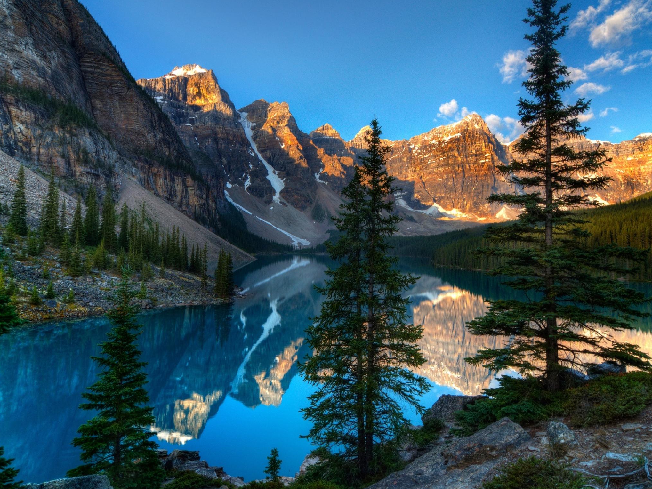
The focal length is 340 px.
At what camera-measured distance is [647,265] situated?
6848cm

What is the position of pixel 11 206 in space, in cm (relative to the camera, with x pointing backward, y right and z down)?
(-4278, -4209, -503)

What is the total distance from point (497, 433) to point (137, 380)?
32.4 feet

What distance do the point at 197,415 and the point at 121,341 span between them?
11.4m

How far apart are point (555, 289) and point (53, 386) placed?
1057 inches

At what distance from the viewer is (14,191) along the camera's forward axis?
46.9m

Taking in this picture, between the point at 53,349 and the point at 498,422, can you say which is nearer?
the point at 498,422

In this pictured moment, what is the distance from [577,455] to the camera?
6.43m

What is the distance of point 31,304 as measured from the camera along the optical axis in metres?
30.3

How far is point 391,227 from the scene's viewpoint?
11240 mm

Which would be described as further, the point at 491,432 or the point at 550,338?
the point at 550,338

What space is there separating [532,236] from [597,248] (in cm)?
187

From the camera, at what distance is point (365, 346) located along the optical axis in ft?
34.1

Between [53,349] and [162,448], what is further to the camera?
[53,349]

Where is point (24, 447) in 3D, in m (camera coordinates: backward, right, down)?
(-14.11, -13.31, 8.94)

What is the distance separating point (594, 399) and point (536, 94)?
875cm

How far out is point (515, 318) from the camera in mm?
9516

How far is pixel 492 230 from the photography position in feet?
36.2

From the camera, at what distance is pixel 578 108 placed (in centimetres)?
1025

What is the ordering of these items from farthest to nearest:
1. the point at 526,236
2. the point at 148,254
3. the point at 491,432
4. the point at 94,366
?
the point at 148,254, the point at 94,366, the point at 526,236, the point at 491,432

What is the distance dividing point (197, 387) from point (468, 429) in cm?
1873

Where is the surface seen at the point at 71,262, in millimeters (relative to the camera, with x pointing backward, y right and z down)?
(-37860, -29840, 2189)

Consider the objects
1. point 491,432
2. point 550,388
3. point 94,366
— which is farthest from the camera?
point 94,366
